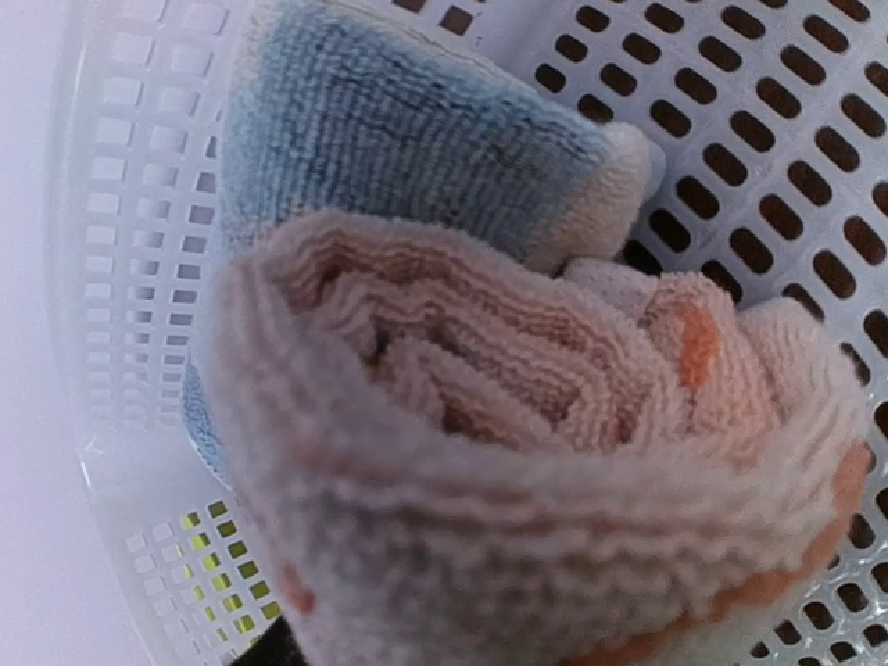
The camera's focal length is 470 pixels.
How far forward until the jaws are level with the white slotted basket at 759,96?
Approximately 1.0in.
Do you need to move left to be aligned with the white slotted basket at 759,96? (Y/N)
N
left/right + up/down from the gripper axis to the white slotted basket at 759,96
Right: 2.4in, then up: 4.0in.
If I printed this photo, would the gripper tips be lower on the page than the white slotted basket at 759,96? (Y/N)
Y.
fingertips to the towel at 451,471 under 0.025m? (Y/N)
N
